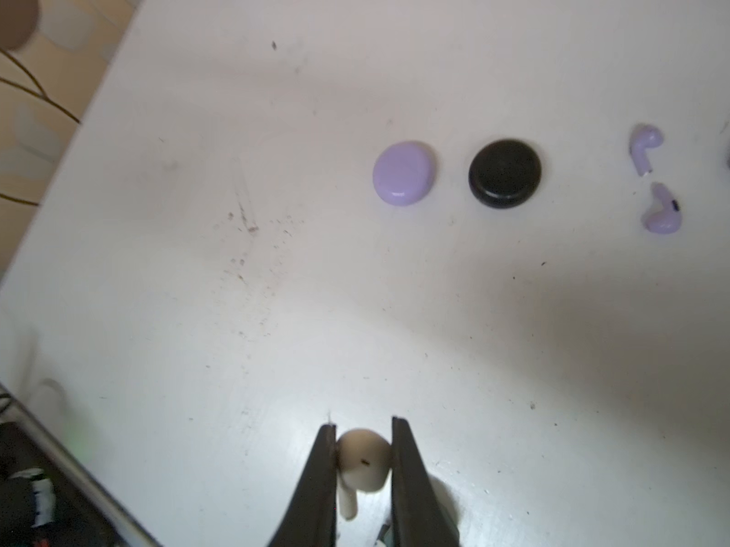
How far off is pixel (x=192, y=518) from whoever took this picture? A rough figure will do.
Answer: 259 mm.
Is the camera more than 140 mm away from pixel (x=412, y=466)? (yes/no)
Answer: No.
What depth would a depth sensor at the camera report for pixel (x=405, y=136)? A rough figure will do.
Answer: 269 mm.
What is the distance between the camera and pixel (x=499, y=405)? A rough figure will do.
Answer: 210 mm.
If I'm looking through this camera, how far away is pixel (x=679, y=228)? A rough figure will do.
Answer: 199 mm.
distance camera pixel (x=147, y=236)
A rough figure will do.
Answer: 337 mm.
